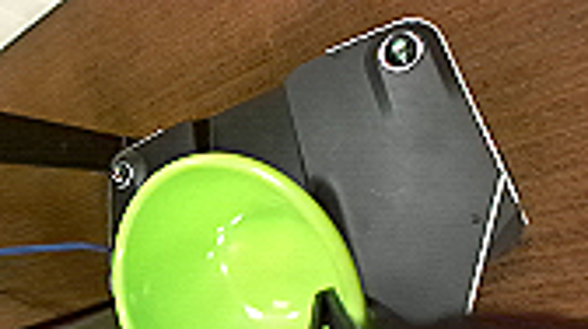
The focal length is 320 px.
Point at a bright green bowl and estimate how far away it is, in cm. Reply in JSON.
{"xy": [232, 250], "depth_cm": 17.0}
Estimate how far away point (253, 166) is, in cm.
13.9
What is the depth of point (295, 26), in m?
0.750
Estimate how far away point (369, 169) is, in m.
0.421
